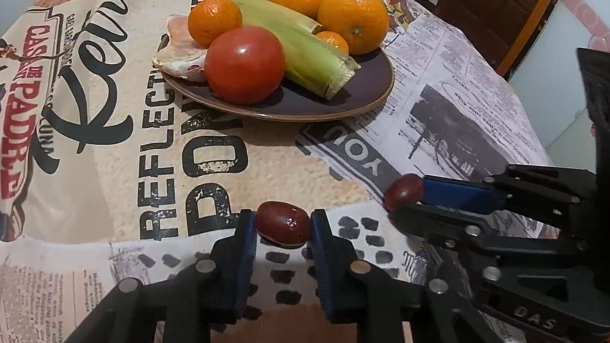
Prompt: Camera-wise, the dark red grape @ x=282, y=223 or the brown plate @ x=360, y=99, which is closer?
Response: The nearer one is the dark red grape.

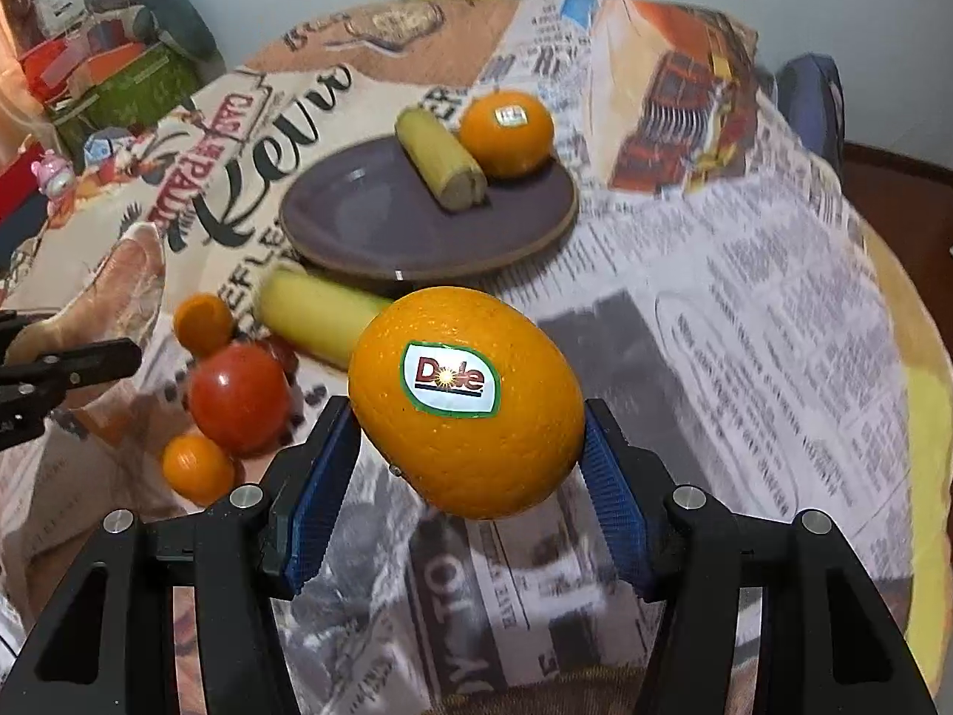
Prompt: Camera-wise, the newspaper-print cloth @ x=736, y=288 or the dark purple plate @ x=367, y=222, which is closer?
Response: The nearer one is the newspaper-print cloth.

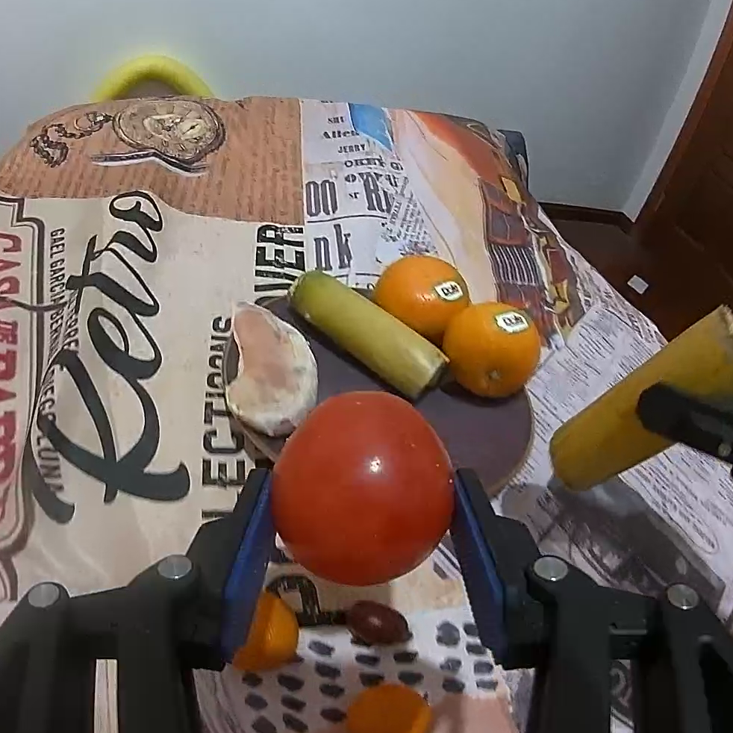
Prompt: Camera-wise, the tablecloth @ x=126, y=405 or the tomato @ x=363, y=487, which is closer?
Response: The nearer one is the tomato.

